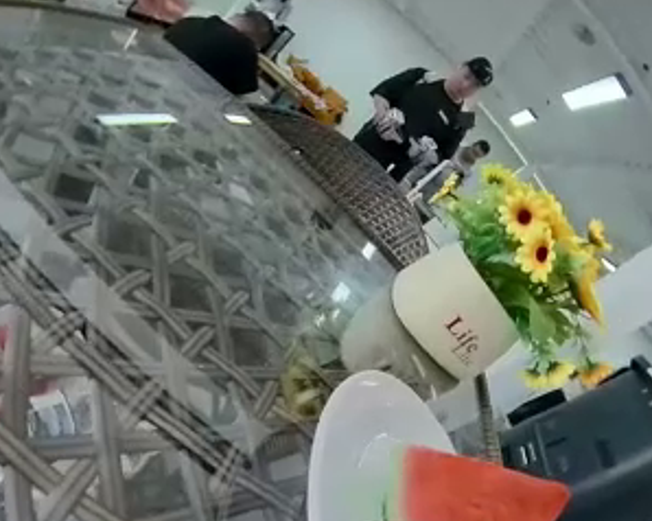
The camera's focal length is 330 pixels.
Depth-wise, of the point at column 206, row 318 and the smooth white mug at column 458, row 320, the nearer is the point at column 206, row 318.
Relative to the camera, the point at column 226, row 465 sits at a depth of 101 mm.
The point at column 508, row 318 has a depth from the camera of 248 mm.
